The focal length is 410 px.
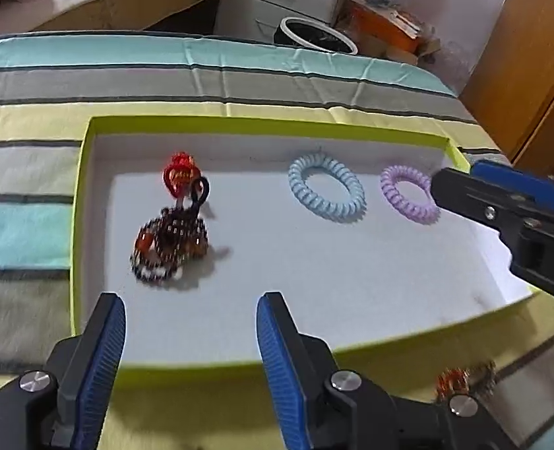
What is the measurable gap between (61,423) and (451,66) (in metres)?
1.83

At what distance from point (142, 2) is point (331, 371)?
3.450 feet

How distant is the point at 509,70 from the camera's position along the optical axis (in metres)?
1.09

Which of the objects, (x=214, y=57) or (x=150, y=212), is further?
(x=214, y=57)

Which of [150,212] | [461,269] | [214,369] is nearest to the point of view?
[214,369]

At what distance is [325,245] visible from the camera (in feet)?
0.79

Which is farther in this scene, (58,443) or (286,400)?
(286,400)

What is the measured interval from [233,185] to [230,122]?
0.04m

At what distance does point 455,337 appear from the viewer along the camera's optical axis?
22.6cm

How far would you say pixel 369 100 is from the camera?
0.39m

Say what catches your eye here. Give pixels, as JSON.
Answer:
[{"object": "red hair tie", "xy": [177, 172]}, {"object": "purple coil band", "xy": [410, 193]}, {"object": "blue coil band", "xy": [326, 186]}, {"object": "dark beaded bracelet", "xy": [170, 245]}]

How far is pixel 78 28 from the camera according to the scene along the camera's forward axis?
70.8 cm

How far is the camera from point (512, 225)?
0.13m

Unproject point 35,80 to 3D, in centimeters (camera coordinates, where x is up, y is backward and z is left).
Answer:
(11.5, -26.6, 18.9)

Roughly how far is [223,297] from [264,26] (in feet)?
4.16

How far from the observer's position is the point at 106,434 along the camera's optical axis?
0.14 m

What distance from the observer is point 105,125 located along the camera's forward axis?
0.22 meters

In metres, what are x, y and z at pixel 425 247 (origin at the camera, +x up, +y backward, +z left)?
(-0.016, -0.267, -0.103)
